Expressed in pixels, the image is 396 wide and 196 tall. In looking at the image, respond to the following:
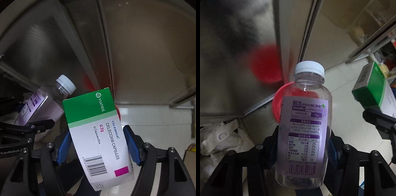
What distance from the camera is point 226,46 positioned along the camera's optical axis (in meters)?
0.106

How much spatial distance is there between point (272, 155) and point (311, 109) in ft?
0.174

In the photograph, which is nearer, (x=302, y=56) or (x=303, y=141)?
(x=303, y=141)

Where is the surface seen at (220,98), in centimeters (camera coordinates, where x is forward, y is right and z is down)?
(23.3, -23.3, 0.0)

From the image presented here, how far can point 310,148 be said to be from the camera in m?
0.076

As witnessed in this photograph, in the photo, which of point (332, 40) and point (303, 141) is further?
point (332, 40)

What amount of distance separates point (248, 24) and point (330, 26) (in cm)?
19.1

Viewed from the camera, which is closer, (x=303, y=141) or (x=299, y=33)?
(x=303, y=141)

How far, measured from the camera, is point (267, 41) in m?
0.154

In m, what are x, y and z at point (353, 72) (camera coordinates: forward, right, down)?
(0.720, 0.453, -0.218)

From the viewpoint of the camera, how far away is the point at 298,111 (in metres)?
0.086

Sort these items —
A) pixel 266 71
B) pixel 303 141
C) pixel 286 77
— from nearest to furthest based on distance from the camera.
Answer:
pixel 303 141 < pixel 266 71 < pixel 286 77

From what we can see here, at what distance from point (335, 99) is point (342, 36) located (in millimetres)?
471

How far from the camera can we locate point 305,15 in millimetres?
130

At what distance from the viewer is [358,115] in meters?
0.670

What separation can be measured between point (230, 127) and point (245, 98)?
0.197 m

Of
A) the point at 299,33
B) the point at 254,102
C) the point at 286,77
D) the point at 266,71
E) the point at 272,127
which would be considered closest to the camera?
the point at 299,33

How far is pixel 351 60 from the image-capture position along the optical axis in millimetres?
677

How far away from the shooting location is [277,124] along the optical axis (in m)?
0.603

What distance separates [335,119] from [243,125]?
62.1 cm

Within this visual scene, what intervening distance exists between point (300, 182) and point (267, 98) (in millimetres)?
518

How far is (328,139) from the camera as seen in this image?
0.083 m

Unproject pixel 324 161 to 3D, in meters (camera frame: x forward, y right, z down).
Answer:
(0.078, 0.024, 0.059)
